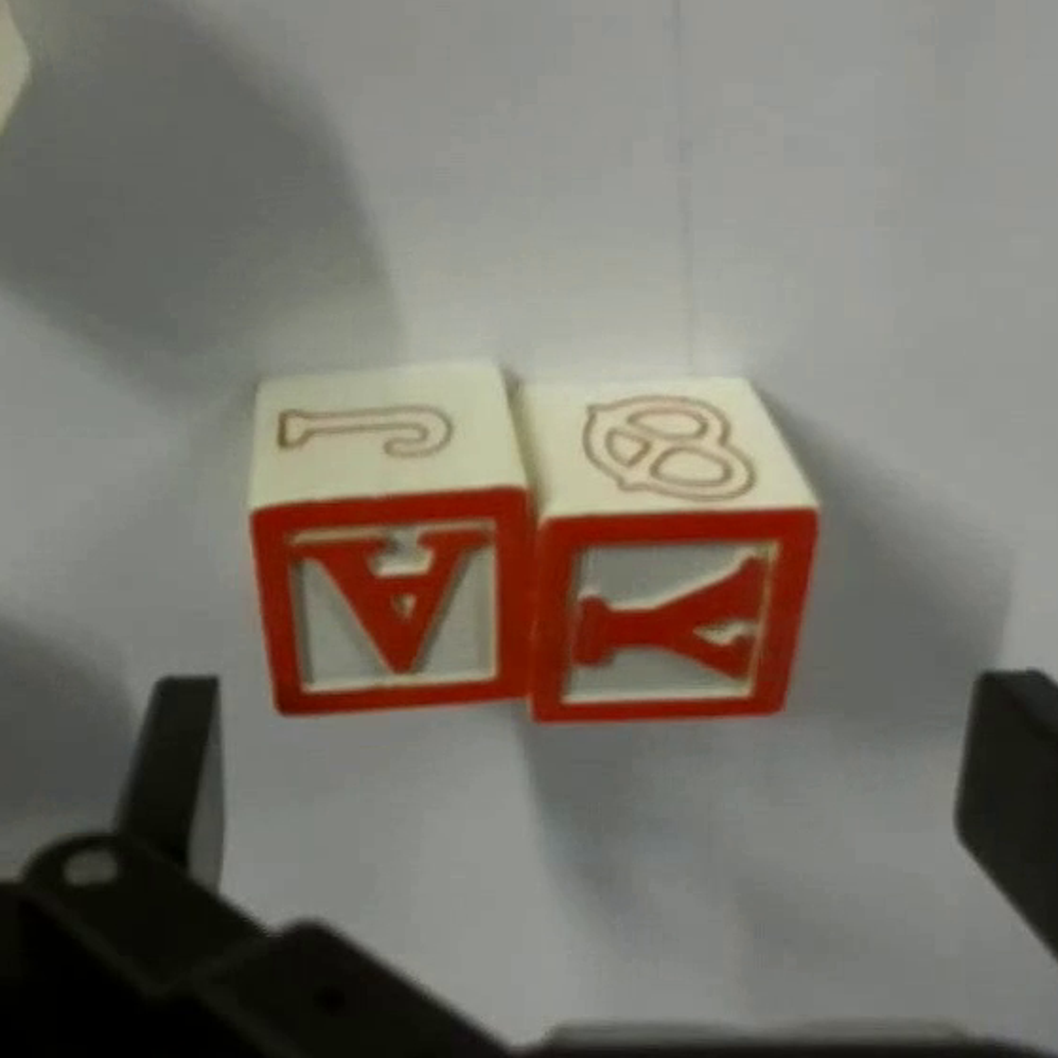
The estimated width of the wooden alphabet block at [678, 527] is 3.1 cm.
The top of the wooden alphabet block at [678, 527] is 2.8 cm above the work surface.
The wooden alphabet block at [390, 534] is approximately 3.0 cm in width.
